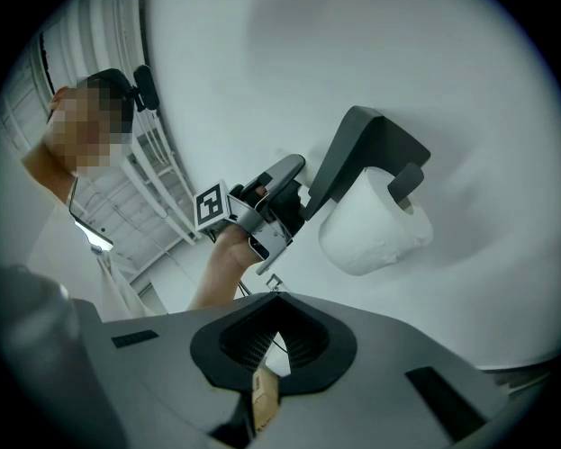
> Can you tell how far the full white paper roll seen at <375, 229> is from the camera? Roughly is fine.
11 centimeters
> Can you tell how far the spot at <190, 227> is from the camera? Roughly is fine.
179 centimeters
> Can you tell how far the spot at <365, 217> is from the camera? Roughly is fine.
11 centimeters
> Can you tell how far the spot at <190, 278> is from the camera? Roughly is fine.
188 centimeters
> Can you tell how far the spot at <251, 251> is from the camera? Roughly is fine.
19 centimeters
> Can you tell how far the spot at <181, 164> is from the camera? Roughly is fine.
118 centimeters
